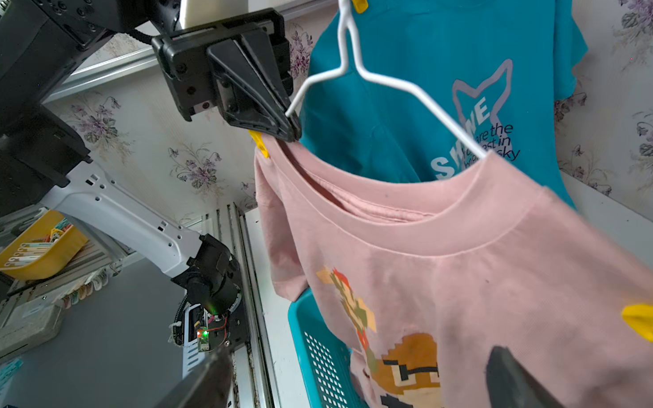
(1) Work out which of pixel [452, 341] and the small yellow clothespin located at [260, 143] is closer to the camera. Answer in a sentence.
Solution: Pixel [452, 341] is closest.
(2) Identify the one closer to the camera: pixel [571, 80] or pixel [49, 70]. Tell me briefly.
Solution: Pixel [49, 70], it seems.
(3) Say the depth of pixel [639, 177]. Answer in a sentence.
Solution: That's 0.508 metres.
